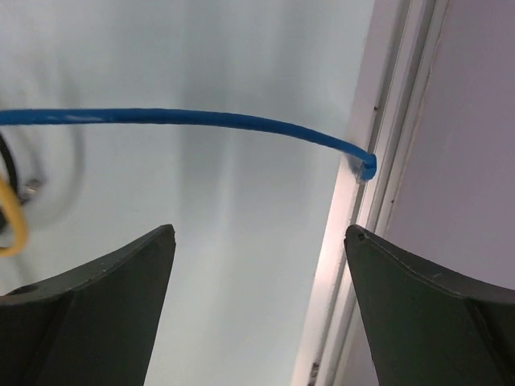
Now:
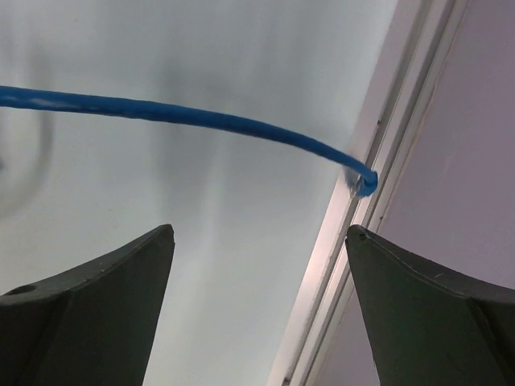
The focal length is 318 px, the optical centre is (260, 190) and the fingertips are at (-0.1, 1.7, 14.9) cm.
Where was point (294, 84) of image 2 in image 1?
[289, 82]
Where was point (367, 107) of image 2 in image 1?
[361, 95]
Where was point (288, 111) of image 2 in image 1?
[285, 107]
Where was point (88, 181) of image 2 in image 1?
[117, 185]
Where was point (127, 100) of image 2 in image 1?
[140, 109]
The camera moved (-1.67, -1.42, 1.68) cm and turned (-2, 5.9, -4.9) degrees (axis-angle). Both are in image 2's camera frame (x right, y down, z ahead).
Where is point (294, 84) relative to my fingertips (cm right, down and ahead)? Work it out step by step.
In image 1: (289, 82)
Lens distortion: small
Without the rotation = (289, 82) rotated by (2, -5.9, 4.9) degrees = (266, 72)
Shift in x = 266 - 294 = -28 px
Pixels from centre = 266 - 260 = 6 px
Depth = (focal length * move right - pixels from centre * move ahead) / shift = (318 * (-1.67) - 6 * 1.68) / (-28) = (-531.06 - 10.08) / (-28) = -541.14 / (-28) = 19.3 cm
Right of the camera = (x - centre x) * depth / focal length = (294 - 260) * 19.3 / 318 = 2.1 cm
Down from the camera = (y - centre y) * depth / focal length = (84 - 190) * 19.3 / 318 = -6.4 cm
Offset = (right, down, depth) - fingertips = (2.1, -6.4, 19.3) - (-0.1, 1.7, 14.9) = (2.2, -8.1, 4.4) cm
If I closed now, would that point be between the fingertips? no
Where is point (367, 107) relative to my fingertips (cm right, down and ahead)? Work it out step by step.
In image 1: (361, 95)
Lens distortion: small
Without the rotation = (361, 95) rotated by (2, -5.9, 4.9) degrees = (335, 93)
Shift in x = 335 - 367 = -32 px
Pixels from centre = 335 - 260 = 75 px
Depth = (focal length * move right - pixels from centre * move ahead) / shift = (318 * (-1.67) - 75 * 1.68) / (-32) = (-531.06 - 126) / (-32) = -657.06 / (-32) = 20.5 cm
Right of the camera = (x - centre x) * depth / focal length = (367 - 260) * 20.5 / 318 = 6.9 cm
Down from the camera = (y - centre y) * depth / focal length = (107 - 190) * 20.5 / 318 = -5.4 cm
Offset = (right, down, depth) - fingertips = (6.9, -5.4, 20.5) - (-0.1, 1.7, 14.9) = (7.0, -7.1, 5.6) cm
If I closed now, would that point be between the fingertips? no
